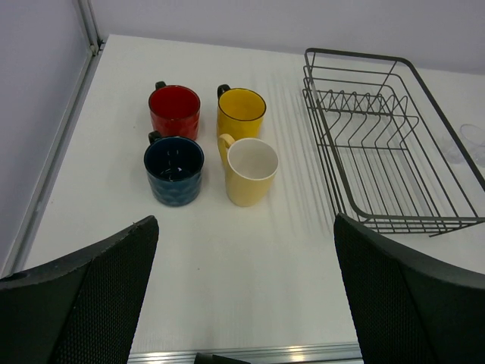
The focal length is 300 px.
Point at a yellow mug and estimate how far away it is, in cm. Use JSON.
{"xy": [250, 161], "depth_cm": 50.7}
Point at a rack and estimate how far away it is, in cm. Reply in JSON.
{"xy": [374, 113], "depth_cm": 69.2}
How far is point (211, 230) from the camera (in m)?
0.484
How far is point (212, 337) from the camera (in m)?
0.400
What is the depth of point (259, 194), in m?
0.481
